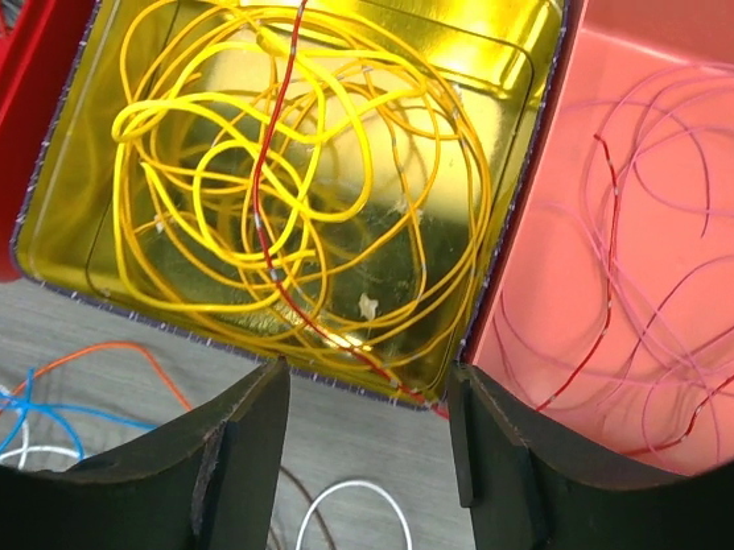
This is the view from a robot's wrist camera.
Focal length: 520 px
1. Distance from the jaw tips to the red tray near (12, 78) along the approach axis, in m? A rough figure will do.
Roughly 0.10 meters ahead of the tips.
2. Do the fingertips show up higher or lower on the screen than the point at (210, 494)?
In the photo, the fingertips appear higher than the point at (210, 494).
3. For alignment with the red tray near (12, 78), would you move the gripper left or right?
Confirmed: left.
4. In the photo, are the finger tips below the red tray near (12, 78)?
Yes.
